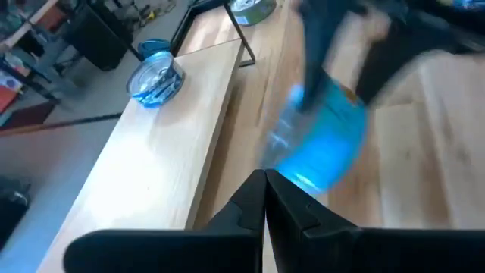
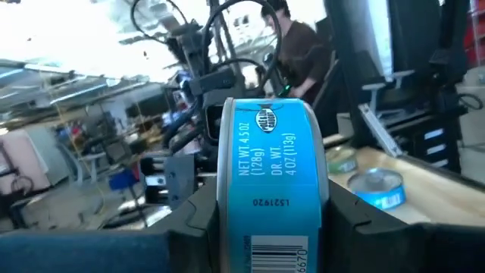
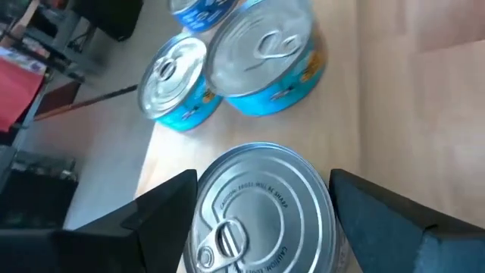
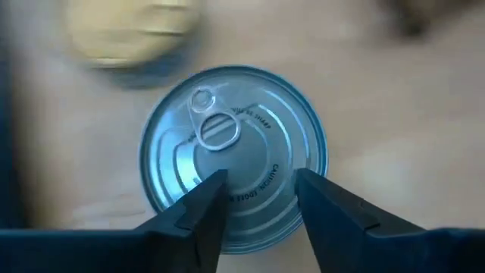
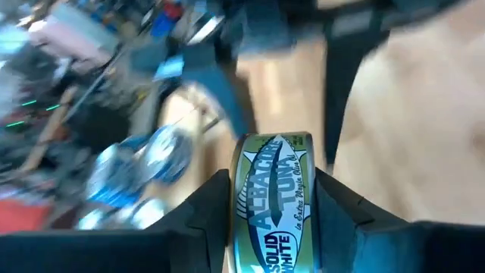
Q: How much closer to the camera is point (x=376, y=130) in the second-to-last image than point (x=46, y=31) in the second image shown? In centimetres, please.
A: 324.3 cm
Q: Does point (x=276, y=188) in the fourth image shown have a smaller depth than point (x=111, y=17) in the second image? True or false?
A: true
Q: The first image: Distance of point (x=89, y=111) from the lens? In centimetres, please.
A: 264.2 cm
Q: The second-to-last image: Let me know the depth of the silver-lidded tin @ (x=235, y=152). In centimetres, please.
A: 11.0 cm
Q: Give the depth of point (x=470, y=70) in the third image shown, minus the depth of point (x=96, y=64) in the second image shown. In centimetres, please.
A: -357.1 cm
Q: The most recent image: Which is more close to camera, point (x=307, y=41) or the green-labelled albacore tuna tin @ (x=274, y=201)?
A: the green-labelled albacore tuna tin @ (x=274, y=201)
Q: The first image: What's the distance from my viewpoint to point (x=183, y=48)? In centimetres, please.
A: 53.2 cm
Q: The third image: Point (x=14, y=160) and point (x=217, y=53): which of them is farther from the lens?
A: point (x=14, y=160)
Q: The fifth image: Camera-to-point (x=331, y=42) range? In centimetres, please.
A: 13.1 cm
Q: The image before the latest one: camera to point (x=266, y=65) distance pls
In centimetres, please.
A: 14.4 cm
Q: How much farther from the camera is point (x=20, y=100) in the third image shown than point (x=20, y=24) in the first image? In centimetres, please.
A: 98.8 cm
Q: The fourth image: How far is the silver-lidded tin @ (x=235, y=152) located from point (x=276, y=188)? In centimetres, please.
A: 2.4 cm
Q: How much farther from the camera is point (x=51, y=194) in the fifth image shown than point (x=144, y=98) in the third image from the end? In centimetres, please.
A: 294.0 cm
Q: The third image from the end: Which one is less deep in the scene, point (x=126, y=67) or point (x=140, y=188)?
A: point (x=140, y=188)
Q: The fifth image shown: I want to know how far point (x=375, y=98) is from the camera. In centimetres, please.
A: 25.3 cm
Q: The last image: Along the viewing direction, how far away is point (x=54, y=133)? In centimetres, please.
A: 314.6 cm
